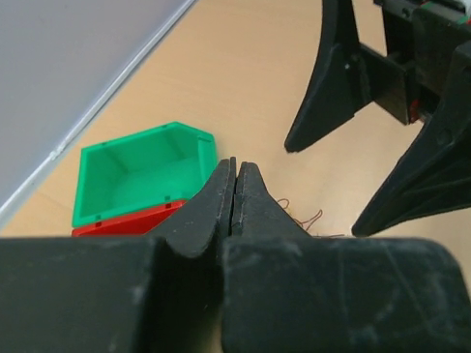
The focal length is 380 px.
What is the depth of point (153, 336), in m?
0.038
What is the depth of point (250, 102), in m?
0.620
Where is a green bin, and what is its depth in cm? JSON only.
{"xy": [156, 166], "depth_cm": 57.4}
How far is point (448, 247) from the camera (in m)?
0.432
